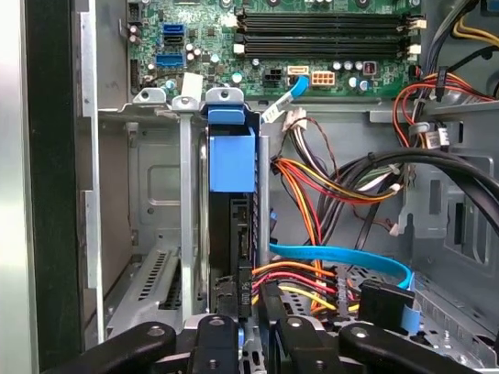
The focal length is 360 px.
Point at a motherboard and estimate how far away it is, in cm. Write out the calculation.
Location: (252, 12)
Endpoints: (127, 16), (419, 16)
Apparent span = 419 - 127 = 292 px
Real span: about 23.7 cm
Distance from the camera = focal length * real span / apparent span = 360 * 23.7 / 292 = 29.2 cm
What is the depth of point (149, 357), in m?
0.096
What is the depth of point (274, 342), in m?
0.114
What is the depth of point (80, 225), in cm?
15.6
